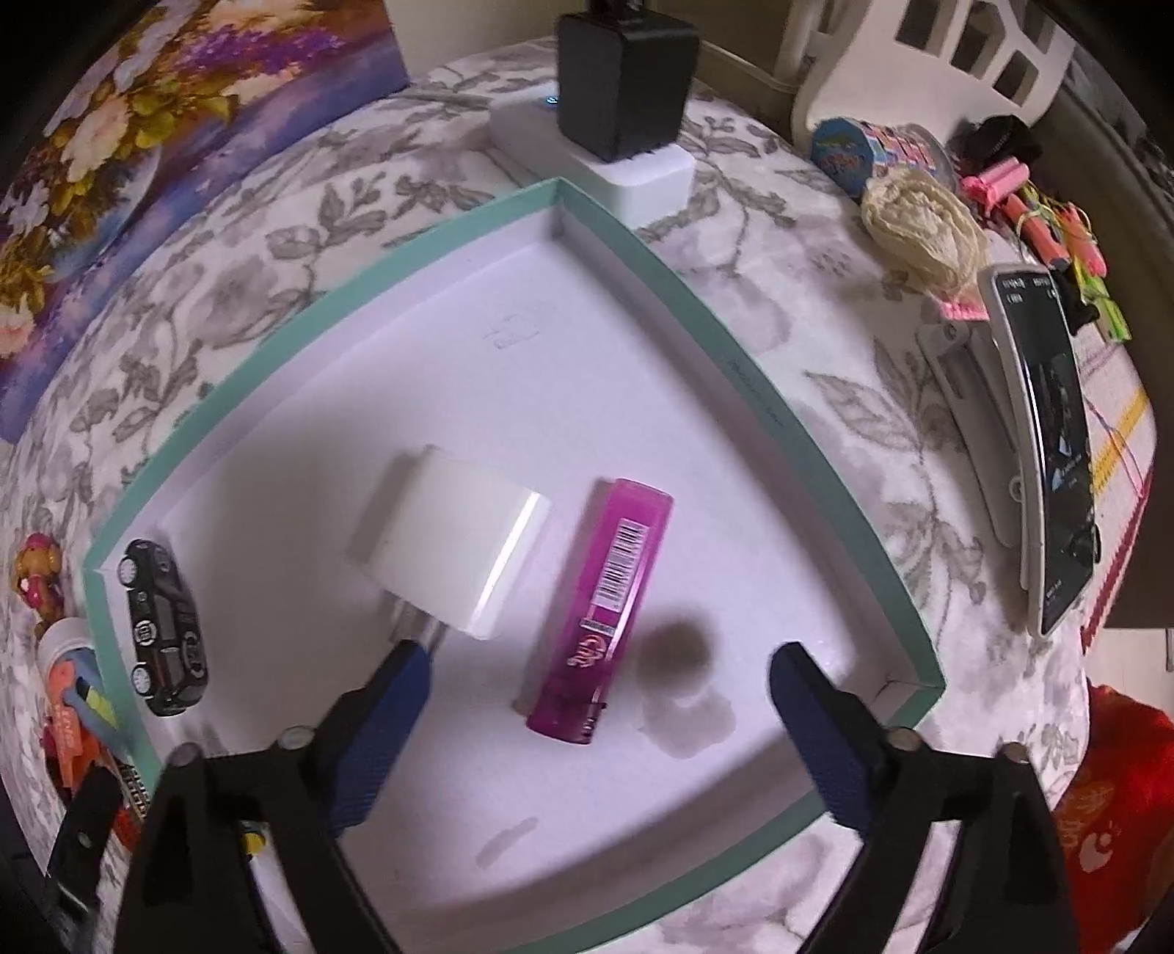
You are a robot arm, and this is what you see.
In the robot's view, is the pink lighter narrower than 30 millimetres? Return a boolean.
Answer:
True
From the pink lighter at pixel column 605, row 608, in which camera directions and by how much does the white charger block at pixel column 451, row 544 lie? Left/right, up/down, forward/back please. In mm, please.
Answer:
Left: 41 millimetres, up: 19 millimetres and back: 12 millimetres
